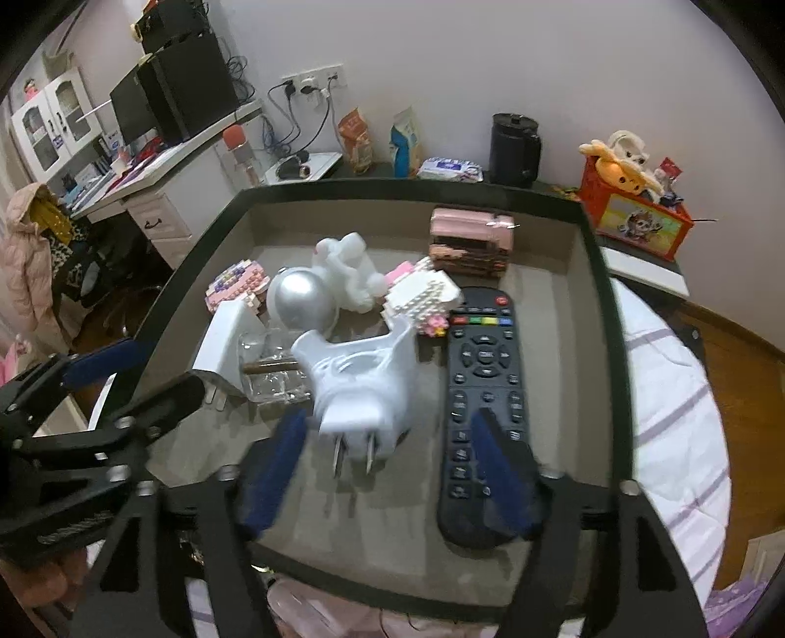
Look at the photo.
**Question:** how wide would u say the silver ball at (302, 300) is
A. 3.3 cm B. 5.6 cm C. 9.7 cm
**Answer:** A.

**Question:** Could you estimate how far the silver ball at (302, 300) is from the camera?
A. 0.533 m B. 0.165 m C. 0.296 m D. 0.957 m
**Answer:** B.

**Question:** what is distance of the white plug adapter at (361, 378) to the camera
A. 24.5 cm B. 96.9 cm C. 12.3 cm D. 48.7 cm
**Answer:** C.

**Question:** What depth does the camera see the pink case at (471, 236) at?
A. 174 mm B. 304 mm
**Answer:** A.

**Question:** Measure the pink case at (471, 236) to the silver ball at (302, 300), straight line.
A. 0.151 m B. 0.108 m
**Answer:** B.

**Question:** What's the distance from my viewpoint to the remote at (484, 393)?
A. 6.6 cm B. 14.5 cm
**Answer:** B.

